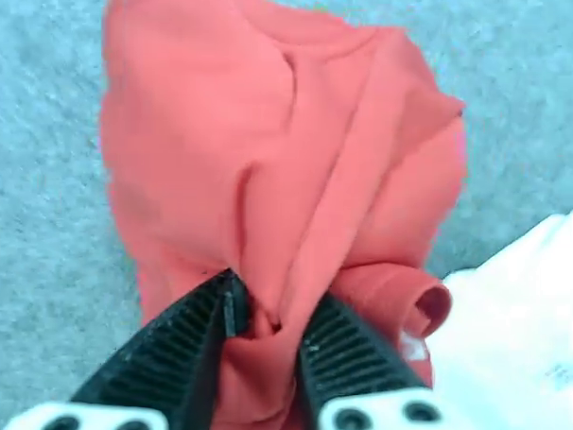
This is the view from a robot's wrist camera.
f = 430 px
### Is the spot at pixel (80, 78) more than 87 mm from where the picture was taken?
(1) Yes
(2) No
1

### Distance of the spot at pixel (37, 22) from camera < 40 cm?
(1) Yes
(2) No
1

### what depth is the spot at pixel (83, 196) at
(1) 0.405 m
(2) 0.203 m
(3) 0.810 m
2

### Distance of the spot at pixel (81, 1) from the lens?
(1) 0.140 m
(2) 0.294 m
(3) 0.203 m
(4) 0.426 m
3

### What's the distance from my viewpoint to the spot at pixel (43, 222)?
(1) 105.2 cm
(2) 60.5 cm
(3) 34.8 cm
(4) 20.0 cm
4

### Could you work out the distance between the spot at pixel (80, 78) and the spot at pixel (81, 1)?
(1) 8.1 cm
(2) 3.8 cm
2

